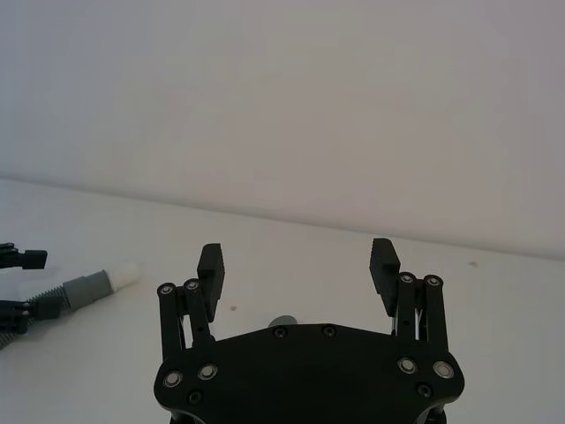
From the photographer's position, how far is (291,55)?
0.366 m

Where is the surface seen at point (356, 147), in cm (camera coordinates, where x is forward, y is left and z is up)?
(40.1, -8.3, 7.4)

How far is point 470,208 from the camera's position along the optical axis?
0.399m

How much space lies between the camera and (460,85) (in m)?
0.340

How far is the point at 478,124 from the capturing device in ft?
1.163

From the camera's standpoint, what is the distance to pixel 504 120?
0.347m

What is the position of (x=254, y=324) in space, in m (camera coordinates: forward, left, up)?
(0.328, 0.028, -0.107)

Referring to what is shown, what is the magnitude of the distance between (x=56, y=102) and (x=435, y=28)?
0.480 metres

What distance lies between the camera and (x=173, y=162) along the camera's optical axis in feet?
1.579

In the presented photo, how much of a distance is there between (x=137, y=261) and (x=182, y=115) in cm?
18.8

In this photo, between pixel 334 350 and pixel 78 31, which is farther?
pixel 78 31

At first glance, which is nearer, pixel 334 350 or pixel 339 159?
pixel 334 350

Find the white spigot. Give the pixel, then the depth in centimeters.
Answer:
(126, 273), 35.1 centimeters

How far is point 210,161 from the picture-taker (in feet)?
1.519

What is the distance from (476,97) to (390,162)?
0.105 metres

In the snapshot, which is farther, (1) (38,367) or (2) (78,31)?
(2) (78,31)

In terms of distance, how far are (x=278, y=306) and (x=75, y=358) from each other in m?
0.183

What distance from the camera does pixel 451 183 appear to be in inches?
15.41
